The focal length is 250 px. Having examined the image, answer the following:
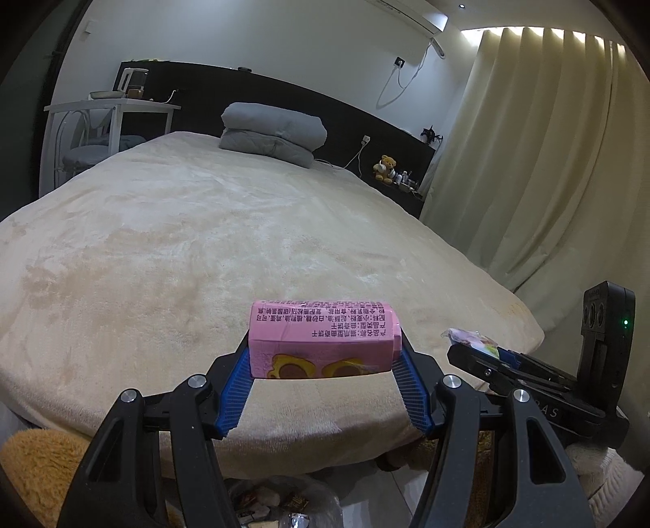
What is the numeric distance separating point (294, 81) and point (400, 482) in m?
2.444

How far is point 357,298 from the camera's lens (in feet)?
1.207

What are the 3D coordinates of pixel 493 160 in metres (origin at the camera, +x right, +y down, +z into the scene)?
(1.241, -0.826, 1.428)

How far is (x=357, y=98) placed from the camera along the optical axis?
1.796 m

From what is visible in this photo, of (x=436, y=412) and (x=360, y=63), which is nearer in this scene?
(x=436, y=412)

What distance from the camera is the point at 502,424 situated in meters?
0.056

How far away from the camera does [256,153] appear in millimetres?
1394

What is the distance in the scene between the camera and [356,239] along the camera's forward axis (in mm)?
591

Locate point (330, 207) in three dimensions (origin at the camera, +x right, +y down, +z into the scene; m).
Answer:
(0.011, -0.201, 0.766)

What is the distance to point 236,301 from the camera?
0.913 ft

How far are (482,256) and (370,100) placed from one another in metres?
1.614

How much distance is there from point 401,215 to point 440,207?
112.2 cm

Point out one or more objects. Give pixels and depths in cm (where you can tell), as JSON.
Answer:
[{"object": "white table", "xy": [115, 126]}, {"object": "pink carton", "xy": [322, 339], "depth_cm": 9.5}, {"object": "wrapper", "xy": [471, 337], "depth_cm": 18.1}, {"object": "beige bed", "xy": [203, 244], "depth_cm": 34.9}]

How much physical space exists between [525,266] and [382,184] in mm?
1442

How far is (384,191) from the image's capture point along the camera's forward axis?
214.0 centimetres

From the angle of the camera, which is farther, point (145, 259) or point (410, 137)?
point (410, 137)

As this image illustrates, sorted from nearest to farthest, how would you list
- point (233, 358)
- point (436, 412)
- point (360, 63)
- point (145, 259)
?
point (436, 412) < point (233, 358) < point (145, 259) < point (360, 63)

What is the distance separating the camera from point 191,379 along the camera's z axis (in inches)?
2.87
